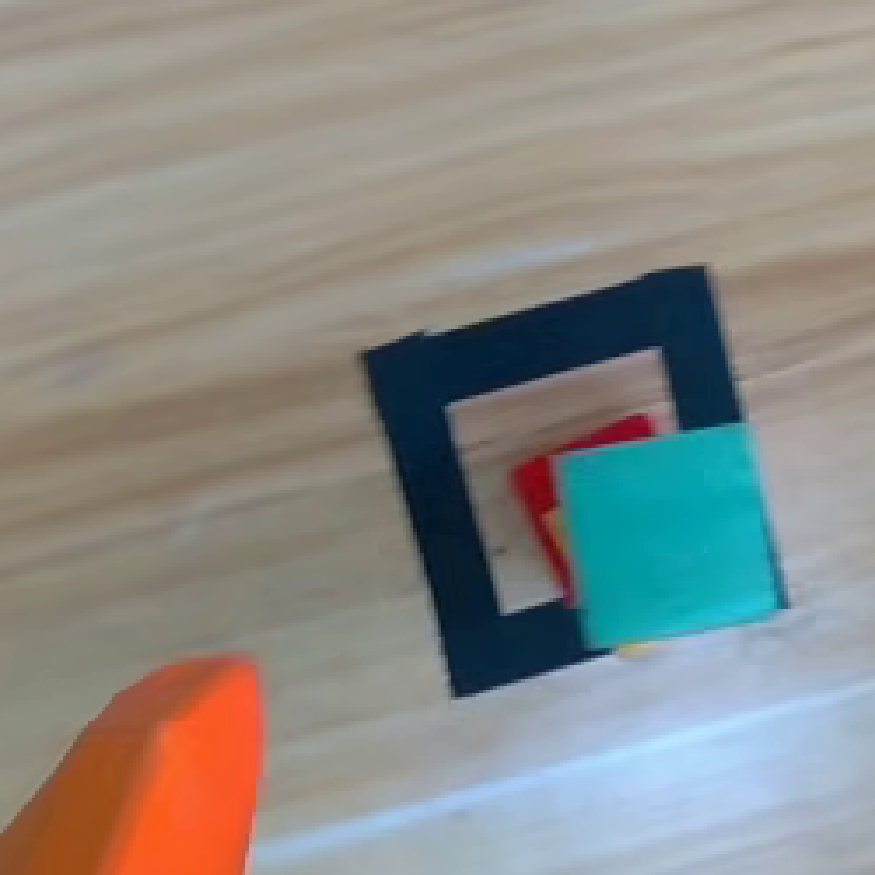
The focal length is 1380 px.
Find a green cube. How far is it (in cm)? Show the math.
Pixel: (673, 554)
Opposite edges: (573, 554), (765, 518)
Apparent size = √((765 − 573)² + (554 − 518)²) = 195 px
True size ≈ 4.6 cm
Distance from the camera = focal length × true size / apparent size = 1380 × 4.6 / 195 = 32.6 cm
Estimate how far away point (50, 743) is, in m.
0.40
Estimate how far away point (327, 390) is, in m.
0.39
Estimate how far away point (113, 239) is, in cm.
38.4
